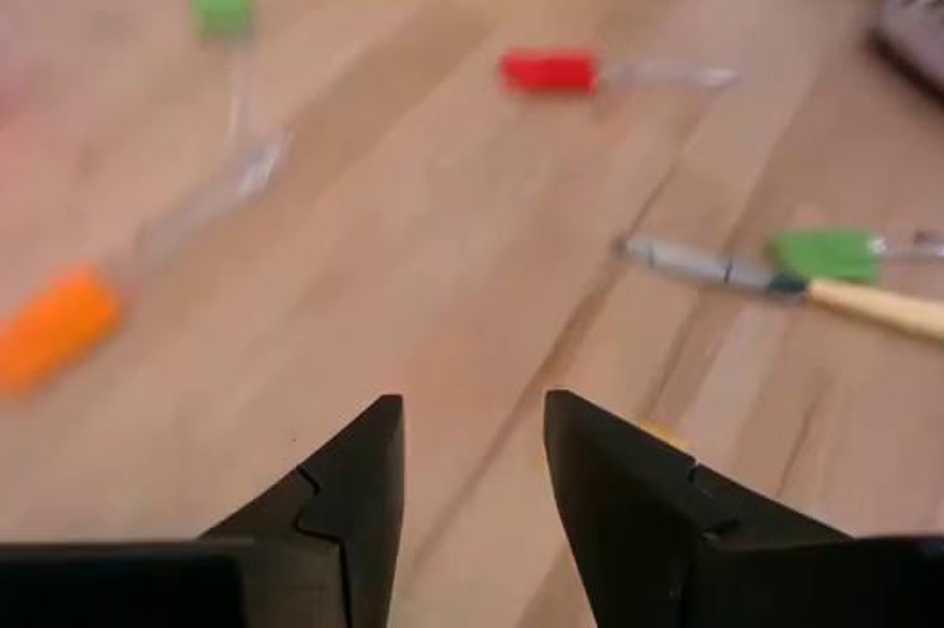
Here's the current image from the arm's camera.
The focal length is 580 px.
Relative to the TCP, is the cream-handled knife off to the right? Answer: yes
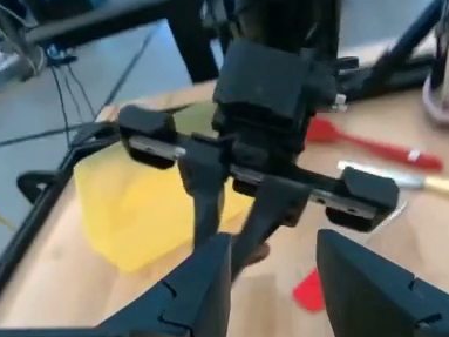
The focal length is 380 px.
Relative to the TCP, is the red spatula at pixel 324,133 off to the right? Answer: yes
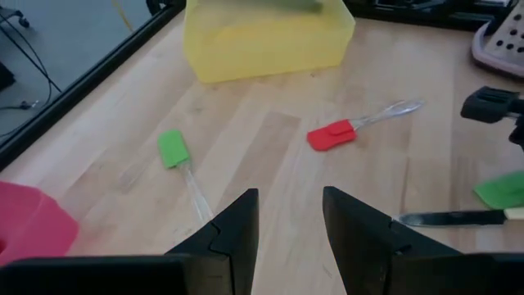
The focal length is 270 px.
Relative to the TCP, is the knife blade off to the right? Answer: yes
